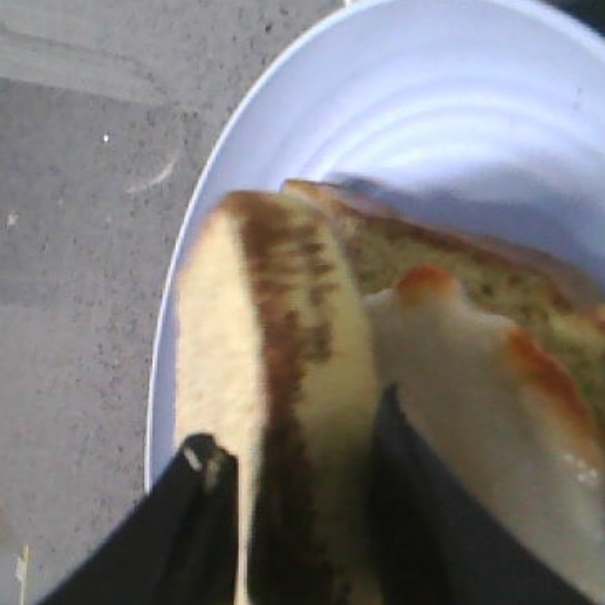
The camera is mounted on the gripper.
- Say the depth of the egg at column 488, row 403. Answer in centimeters. Just the number.
= 13.8
- in my own camera frame should I move up or down so I'm pointing straight at the bread at column 256, row 320
= up
- Tell me the sideways distance I'd have to cover to line up with the egg at column 488, row 403. Answer in centimeters.
= right by 3.1
- How far must the arm move sideways so the gripper is aligned with the bread at column 256, row 320? Answer in centimeters.
= left by 0.7
- Compute the distance along the gripper's forward axis from the finger tips to the bread at column 256, row 320. Answer in centimeters. Just the number.
= 0.8
